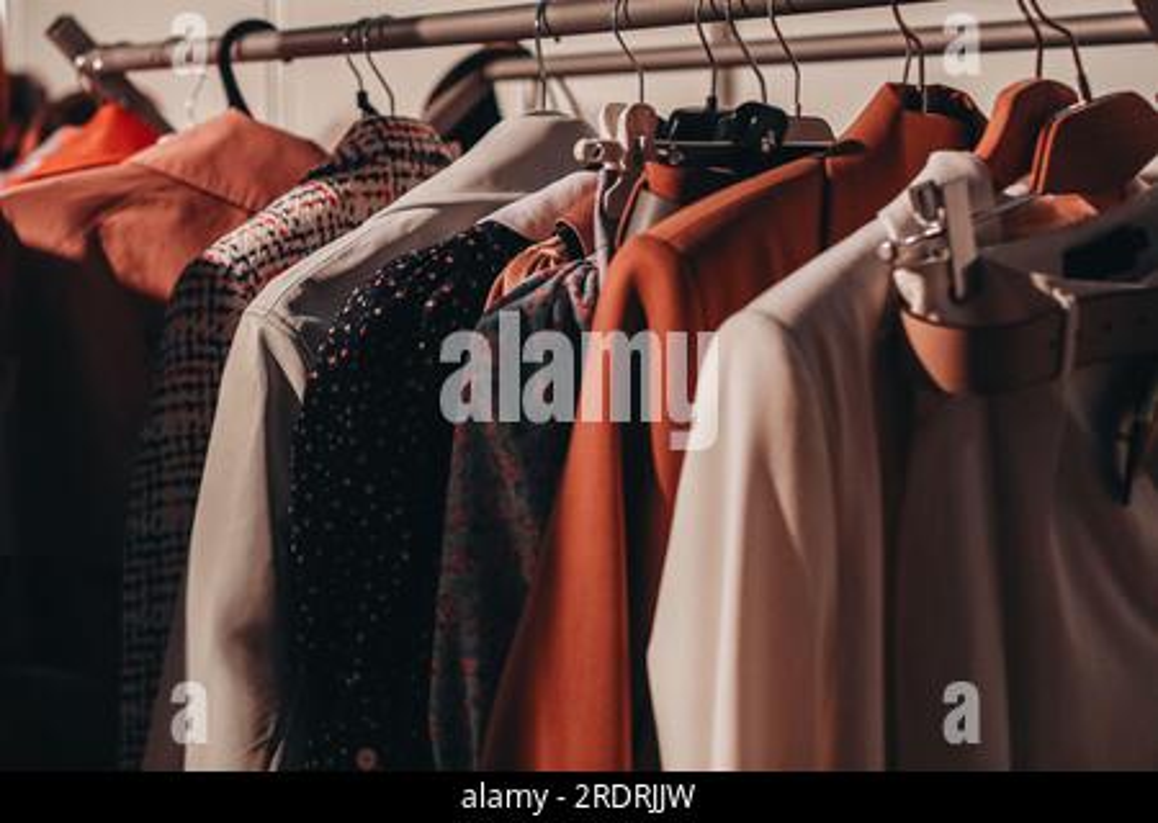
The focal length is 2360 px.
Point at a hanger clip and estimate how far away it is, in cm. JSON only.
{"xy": [940, 232], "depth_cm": 134.0}
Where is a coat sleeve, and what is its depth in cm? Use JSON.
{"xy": [747, 569], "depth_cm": 129.6}
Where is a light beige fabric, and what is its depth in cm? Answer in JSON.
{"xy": [271, 415], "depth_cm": 159.6}
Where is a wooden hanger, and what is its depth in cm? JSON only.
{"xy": [1020, 127], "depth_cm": 156.5}
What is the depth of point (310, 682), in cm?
157.2
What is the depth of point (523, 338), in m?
1.465
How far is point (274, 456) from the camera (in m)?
1.594
